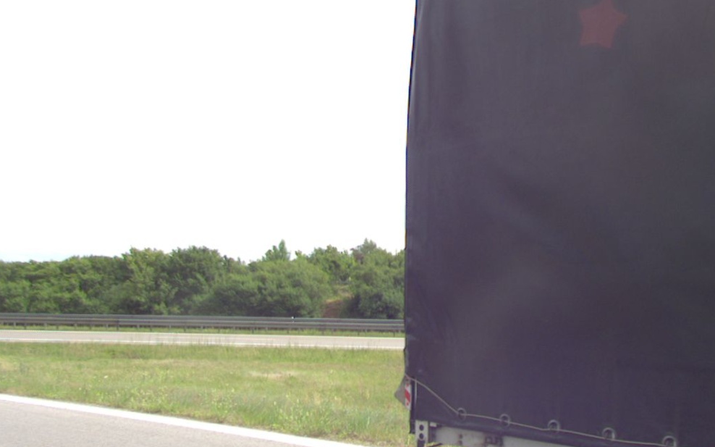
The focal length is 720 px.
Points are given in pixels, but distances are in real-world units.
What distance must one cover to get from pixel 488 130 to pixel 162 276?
2527 inches

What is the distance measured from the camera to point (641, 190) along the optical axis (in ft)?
8.56

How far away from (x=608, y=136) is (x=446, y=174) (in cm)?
82

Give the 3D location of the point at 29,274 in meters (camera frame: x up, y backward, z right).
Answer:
(-4.59, -67.35, -29.66)

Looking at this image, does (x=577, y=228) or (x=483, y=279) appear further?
(x=483, y=279)

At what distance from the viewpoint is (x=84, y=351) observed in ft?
91.8

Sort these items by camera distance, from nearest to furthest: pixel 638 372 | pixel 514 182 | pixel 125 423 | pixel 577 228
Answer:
1. pixel 638 372
2. pixel 577 228
3. pixel 514 182
4. pixel 125 423

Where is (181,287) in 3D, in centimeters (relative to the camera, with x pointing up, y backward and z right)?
(-546, -6255, -1493)

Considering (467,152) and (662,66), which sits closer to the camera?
(662,66)

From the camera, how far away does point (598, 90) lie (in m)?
2.75

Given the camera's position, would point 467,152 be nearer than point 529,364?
No

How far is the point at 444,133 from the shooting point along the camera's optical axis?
130 inches

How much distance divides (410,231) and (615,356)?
3.79 ft

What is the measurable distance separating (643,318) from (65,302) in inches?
2555

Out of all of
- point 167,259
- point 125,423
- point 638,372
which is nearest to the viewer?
point 638,372

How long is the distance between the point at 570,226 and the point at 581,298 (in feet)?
0.93

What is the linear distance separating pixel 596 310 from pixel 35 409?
10.2 meters

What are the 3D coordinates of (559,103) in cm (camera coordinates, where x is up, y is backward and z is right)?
(48, -298, 83)

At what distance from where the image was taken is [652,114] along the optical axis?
2636 millimetres

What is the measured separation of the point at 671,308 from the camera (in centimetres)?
247

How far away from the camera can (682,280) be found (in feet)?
8.08

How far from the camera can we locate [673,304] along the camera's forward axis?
247 cm

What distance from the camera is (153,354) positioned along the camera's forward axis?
89.7 feet
